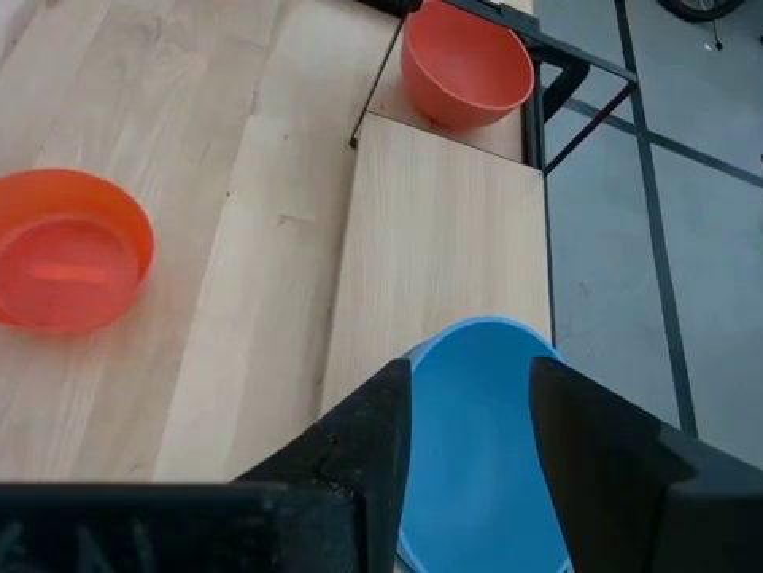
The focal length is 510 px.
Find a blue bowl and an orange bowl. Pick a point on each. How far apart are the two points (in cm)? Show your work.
Blue bowl: pixel (477, 510), depth ≈ 33.6 cm
Orange bowl: pixel (46, 244), depth ≈ 37.3 cm
Gap across the image ≈ 35.9 cm
Depth gap = 37.3 − 33.6 = 3.7 cm
Total distance = √(gap across the image² + depth gap²) = √(35.9² + 3.7²) = 36.1 cm
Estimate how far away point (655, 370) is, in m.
1.694
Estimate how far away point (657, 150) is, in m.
2.183
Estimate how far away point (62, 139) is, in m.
0.407
